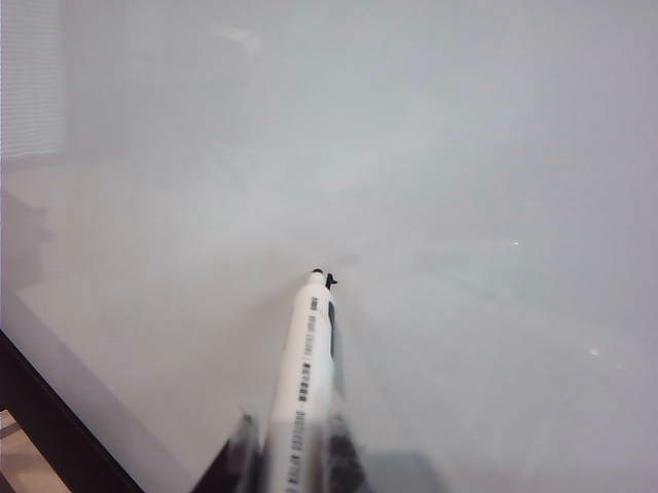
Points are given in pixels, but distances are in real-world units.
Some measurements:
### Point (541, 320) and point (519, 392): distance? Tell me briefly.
Looks like 1 inch.

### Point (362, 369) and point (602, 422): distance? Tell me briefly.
Looks like 3 inches.

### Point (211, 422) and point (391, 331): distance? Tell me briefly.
Looks like 6 inches.

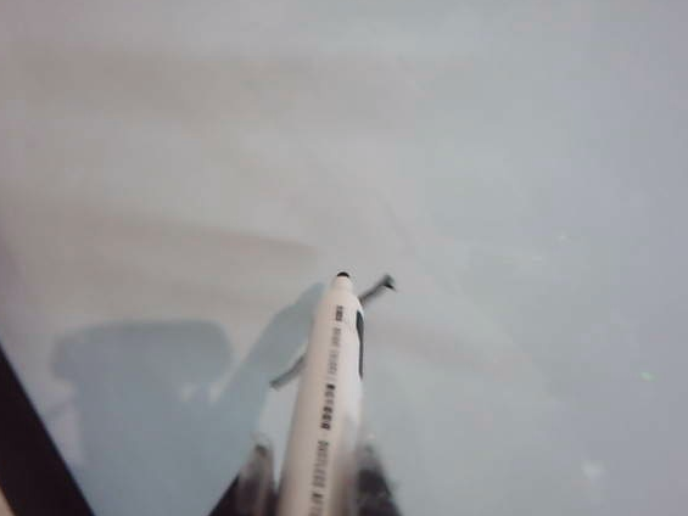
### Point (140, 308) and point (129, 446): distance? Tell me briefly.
Looks like 3 inches.

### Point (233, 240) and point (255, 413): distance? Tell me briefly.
Looks like 3 inches.

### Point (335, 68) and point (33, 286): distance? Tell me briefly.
Looks like 9 inches.

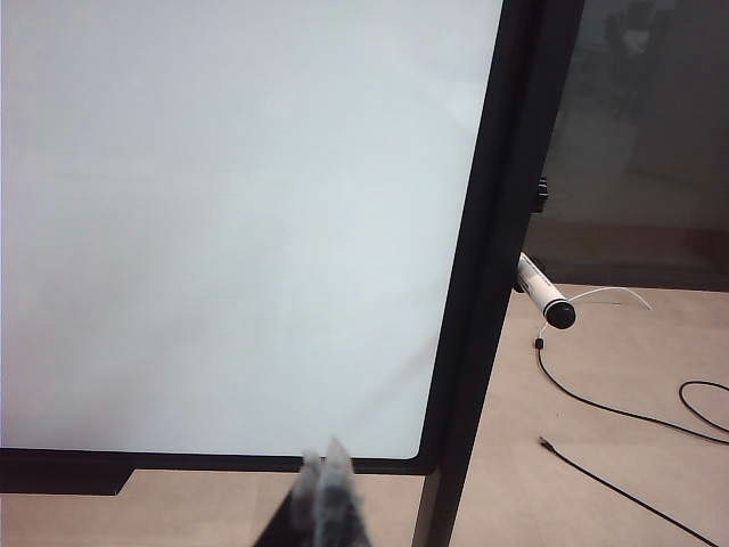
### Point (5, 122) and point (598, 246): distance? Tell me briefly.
Looks like 89 inches.

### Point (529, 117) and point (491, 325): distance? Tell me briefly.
Looks like 5 inches.

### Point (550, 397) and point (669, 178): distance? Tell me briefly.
Looks like 45 inches.

